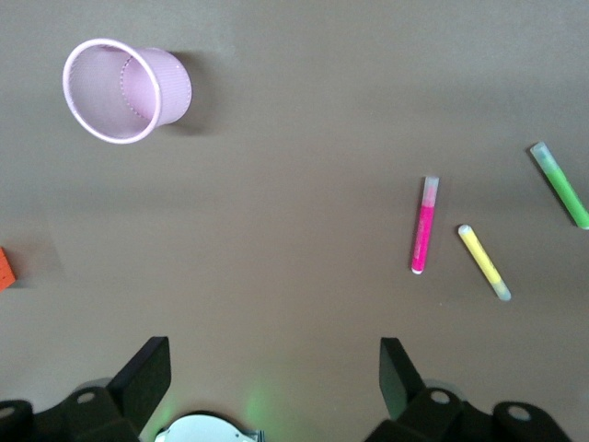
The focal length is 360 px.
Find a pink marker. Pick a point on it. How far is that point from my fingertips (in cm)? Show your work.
Where the fingertips would meet: at (274, 359), depth ≈ 16.4 cm
Pink marker: at (430, 188), depth ≈ 43.0 cm
Ahead = object depth - fingertip depth = 43.0 - 16.4 = 26.6 cm
Right of the fingertips ≈ 17.1 cm
Down from the fingertips ≈ -10.6 cm
Distance = sqrt(ahead^2 + right^2 + down^2) = sqrt(26.6^2 + 17.1^2 + (-10.6)^2) = 33.4 cm
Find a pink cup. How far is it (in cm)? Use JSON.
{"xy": [123, 91], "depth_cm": 40.4}
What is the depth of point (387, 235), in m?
0.468
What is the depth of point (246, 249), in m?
0.489
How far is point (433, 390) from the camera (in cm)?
10.8
